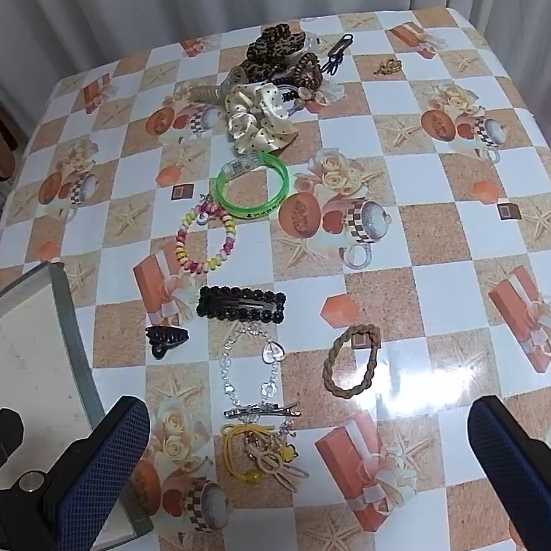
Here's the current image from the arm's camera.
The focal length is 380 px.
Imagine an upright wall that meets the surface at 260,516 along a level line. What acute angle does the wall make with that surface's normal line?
about 0°

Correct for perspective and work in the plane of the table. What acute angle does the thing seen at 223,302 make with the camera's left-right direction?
about 8°

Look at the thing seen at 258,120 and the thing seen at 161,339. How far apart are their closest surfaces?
about 19 centimeters

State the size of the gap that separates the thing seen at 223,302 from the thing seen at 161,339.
about 2 centimeters

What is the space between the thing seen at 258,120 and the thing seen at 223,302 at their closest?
about 15 centimeters

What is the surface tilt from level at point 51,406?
about 3°

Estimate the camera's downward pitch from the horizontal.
about 66°

